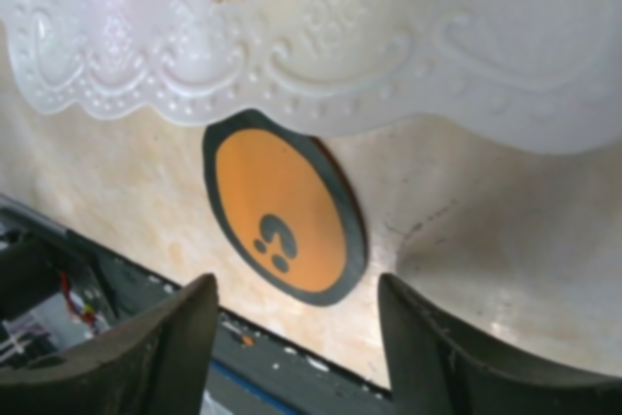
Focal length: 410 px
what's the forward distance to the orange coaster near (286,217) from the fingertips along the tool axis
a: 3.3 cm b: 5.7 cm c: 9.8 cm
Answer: a
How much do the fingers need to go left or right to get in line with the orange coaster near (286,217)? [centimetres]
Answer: 0.5 cm left
